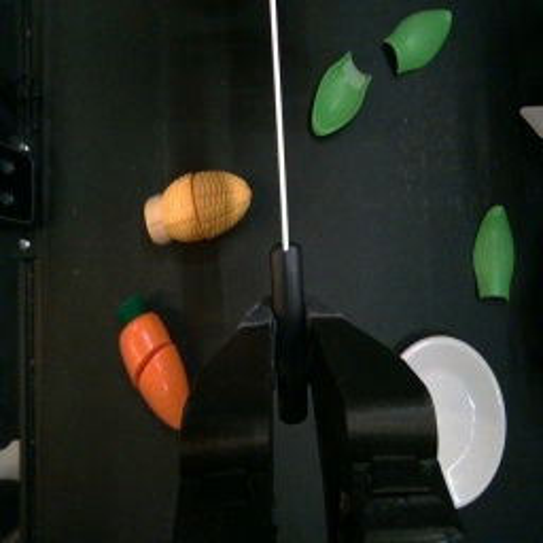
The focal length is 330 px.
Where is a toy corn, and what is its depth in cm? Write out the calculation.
Location: (196, 206)
Edges: (144, 211), (250, 201)
Size in pixels = sqrt((250 - 144)^2 + (211 - 201)^2) = 106 px
Actual size ≈ 7.6 cm
Depth = focal length * actual size / size in pixels = 330 * 7.6 / 106 = 23.7 cm
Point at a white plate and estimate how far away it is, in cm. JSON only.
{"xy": [467, 395], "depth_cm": 25.8}
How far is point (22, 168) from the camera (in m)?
0.249
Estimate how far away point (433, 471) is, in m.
0.070
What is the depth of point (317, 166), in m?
0.272
